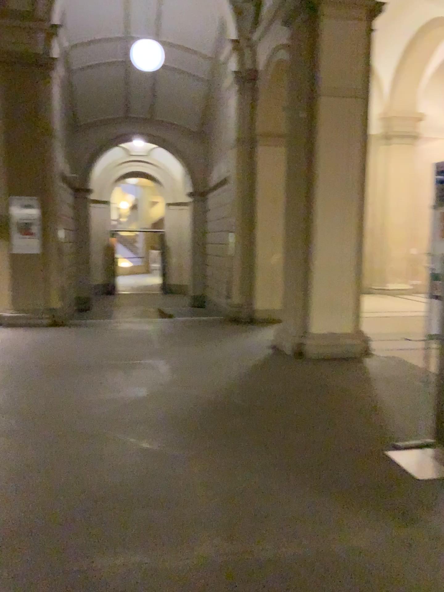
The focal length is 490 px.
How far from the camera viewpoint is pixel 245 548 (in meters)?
2.27

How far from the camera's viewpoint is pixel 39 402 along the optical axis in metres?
4.20

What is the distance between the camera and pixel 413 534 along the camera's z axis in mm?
2400

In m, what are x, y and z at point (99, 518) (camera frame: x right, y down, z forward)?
(-0.61, 1.15, 2.49)

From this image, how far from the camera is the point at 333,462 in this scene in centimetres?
316

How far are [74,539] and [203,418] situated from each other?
169 centimetres

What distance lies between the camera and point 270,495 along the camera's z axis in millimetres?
2742

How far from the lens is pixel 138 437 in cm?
351

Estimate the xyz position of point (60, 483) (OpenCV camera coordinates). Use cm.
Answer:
(-92, 111, 283)

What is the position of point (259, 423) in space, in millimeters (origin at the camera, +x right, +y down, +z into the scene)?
(294, 1034, 3816)

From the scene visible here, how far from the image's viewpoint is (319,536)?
2.37 meters

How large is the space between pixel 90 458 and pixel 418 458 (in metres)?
2.06

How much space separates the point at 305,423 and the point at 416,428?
0.84 m

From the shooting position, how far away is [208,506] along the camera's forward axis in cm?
261

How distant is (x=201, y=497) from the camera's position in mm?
2705
